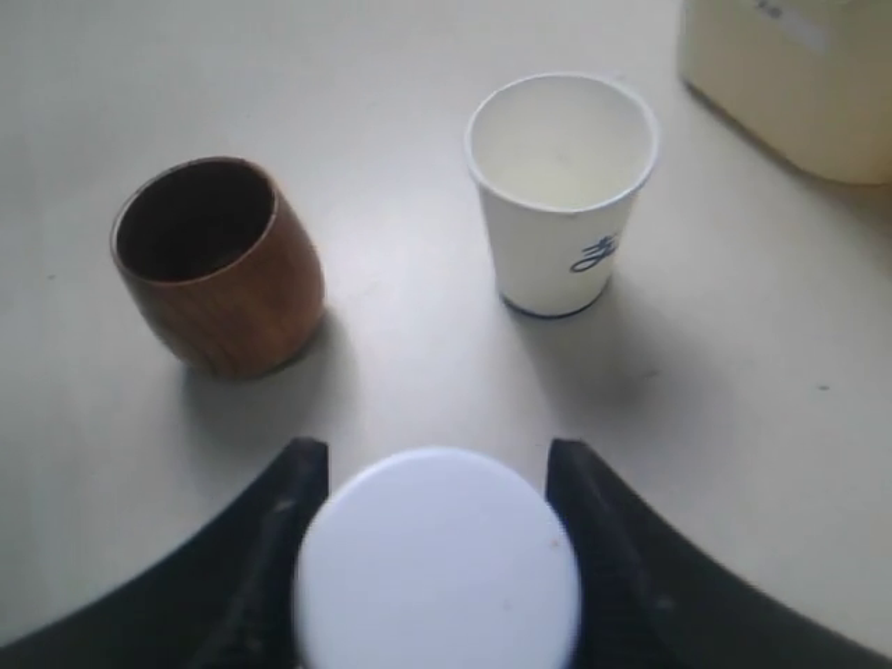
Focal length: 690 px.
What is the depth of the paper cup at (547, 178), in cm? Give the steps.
True span ~ 9.9 cm
Endpoints: (501, 293), (589, 76)
Span in pixels = sqrt((589 - 501)**2 + (293 - 76)**2) = 234 px
Distance = focal length * true span / span in pixels = 690 * 9.9 / 234 = 29.2 cm
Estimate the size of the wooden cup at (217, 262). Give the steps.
True span ~ 9.3 cm
Endpoints: (164, 173), (279, 365)
Span in pixels = sqrt((279 - 164)**2 + (365 - 173)**2) = 224 px
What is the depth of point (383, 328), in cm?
32.5
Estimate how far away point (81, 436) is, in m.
0.311
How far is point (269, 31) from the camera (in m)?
0.479
